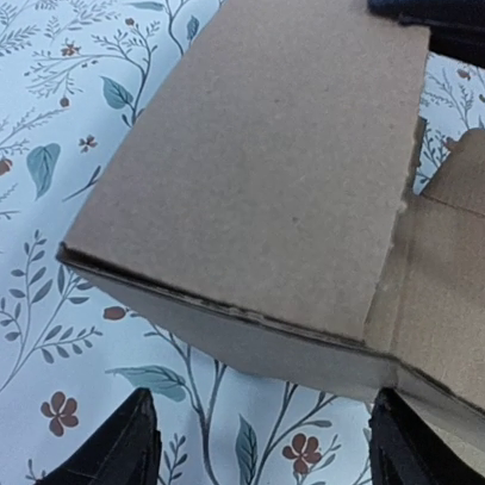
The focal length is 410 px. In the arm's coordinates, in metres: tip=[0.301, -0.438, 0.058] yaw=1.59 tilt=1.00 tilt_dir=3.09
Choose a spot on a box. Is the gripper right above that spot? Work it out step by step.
Box: pixel (255, 219)
Where the gripper would land: (247, 418)
Gap right in the image ≈ -0.007 m
Gap up in the image ≈ 0.027 m
Image right, in the arm's axes = (cos(yaw), sin(yaw)) = (cos(1.59), sin(1.59)) = (-0.019, 1.000)
Image up, in the arm's axes = (-sin(yaw), cos(yaw)) = (-1.000, -0.019)
Move = gap right × image right + gap up × image up = -0.007 × (-0.019, 1.000) + 0.027 × (-1.000, -0.019) = (-0.027, -0.008) m
Target = tip + move = (0.301, -0.438) + (-0.027, -0.008) = (0.274, -0.446) m
Distance to move = √((-0.027)² + (-0.008)²) = 0.028 m
Lined up (within 0.02 m)? 0.028 ≥ 0.02, so no
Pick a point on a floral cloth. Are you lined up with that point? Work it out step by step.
Floral cloth: pixel (30, 53)
Where the gripper would land: (247, 418)
Gap right in the image ≈ -0.155 m
Gap up in the image ≈ 0.205 m
Image right, in the arm's axes = (cos(yaw), sin(yaw)) = (cos(1.59), sin(1.59)) = (-0.019, 1.000)
Image up, in the arm's axes = (-sin(yaw), cos(yaw)) = (-1.000, -0.019)
Move = gap right × image right + gap up × image up = -0.155 × (-0.019, 1.000) + 0.205 × (-1.000, -0.019) = (-0.202, -0.159) m
Target = tip + move = (0.301, -0.438) + (-0.202, -0.159) = (0.099, -0.597) m
Distance to move = √((-0.202)² + (-0.159)²) = 0.257 m
Lined up (within 0.02 m)? 0.257 ≥ 0.02, so no
